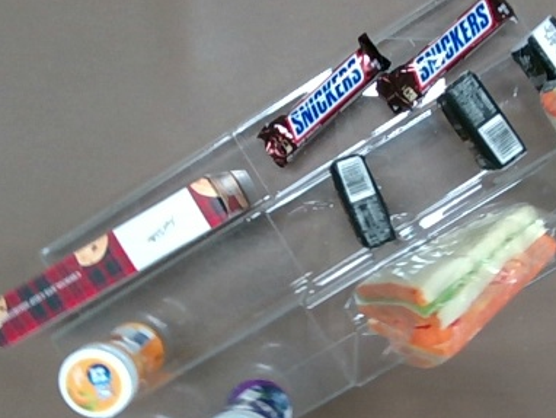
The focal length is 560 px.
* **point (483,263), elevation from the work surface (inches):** 8.5
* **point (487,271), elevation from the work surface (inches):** 8.5
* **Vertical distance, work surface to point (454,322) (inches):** 9.8
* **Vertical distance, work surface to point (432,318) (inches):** 10.0
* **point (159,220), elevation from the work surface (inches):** 4.4
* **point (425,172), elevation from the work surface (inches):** 0.0
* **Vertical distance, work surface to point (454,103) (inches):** 5.6
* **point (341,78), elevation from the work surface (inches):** 2.0
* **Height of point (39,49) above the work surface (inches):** 0.0
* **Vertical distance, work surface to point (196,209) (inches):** 4.4
